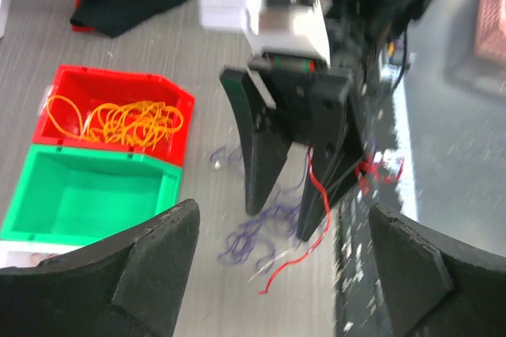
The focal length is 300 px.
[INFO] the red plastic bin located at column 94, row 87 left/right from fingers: left by 29cm
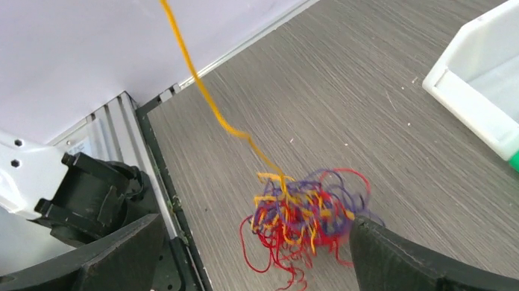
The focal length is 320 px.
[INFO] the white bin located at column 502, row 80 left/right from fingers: right by 27cm
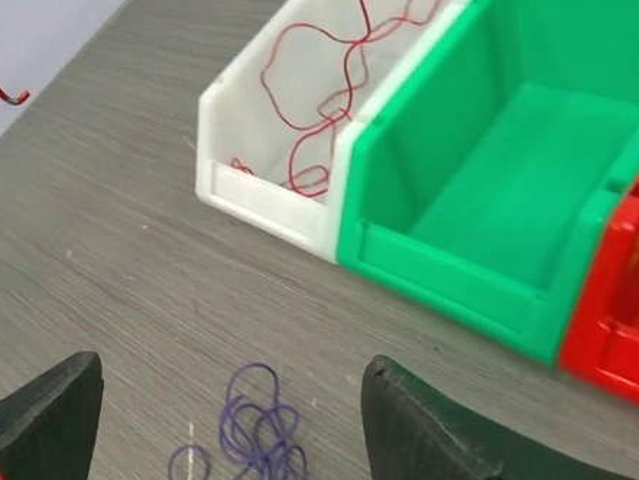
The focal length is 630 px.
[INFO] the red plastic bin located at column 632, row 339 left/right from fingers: right by 15cm
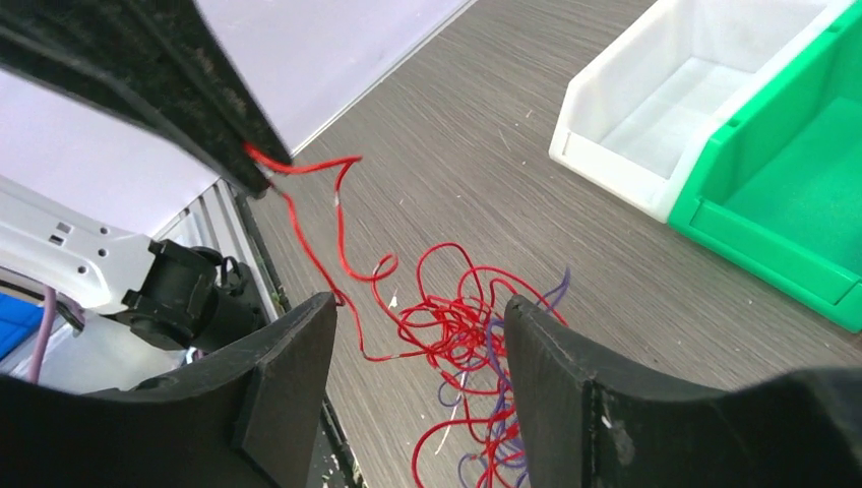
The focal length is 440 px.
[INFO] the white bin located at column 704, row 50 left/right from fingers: right by 26cm
